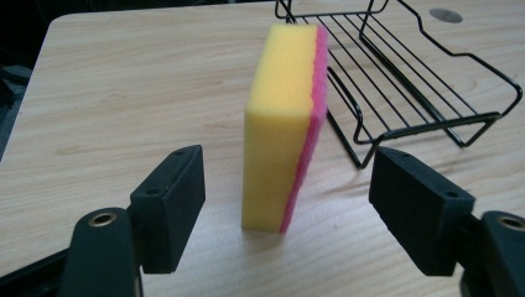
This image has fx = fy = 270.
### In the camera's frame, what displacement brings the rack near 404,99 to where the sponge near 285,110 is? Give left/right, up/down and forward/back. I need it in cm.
left: 13.8; down: 3.7; back: 17.6

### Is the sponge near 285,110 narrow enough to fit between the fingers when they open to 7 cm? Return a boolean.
True

